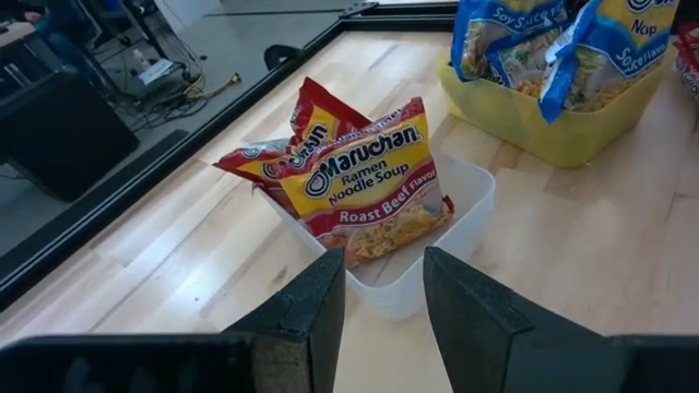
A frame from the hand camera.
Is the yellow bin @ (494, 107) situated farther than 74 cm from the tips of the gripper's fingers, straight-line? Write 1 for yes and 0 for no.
0
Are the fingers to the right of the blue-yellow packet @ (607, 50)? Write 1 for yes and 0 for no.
0
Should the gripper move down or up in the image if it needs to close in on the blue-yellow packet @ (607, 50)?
up
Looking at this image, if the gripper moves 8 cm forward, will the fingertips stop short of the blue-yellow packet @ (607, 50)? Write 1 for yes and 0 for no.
1
